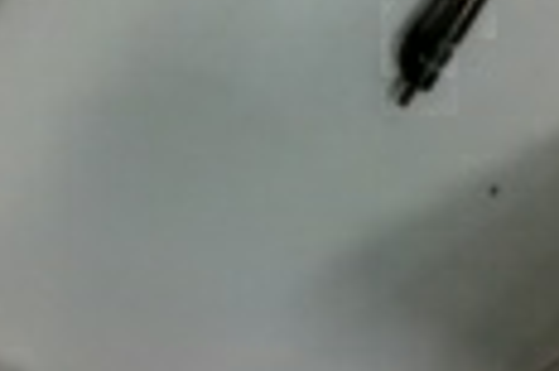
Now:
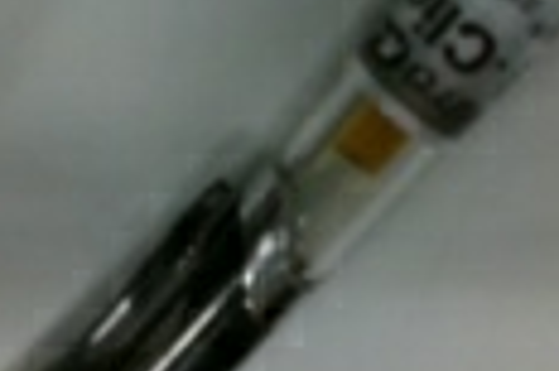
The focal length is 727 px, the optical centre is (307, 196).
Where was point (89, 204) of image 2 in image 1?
out of view
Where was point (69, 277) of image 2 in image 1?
out of view
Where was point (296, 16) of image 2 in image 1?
out of view
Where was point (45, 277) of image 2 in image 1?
out of view
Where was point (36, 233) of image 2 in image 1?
out of view
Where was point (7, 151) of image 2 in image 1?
out of view
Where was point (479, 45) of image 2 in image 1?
out of view
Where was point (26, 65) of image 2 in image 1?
out of view
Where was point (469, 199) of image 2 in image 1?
out of view
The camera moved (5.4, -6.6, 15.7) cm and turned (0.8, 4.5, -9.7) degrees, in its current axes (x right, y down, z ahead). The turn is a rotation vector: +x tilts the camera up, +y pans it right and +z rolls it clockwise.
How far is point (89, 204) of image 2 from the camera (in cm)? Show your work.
In image 1: out of view, so can't triangulate
Depth by eye ≈ 7.7 cm
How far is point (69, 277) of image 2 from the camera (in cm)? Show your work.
In image 1: out of view, so can't triangulate
Depth by eye ≈ 8.1 cm
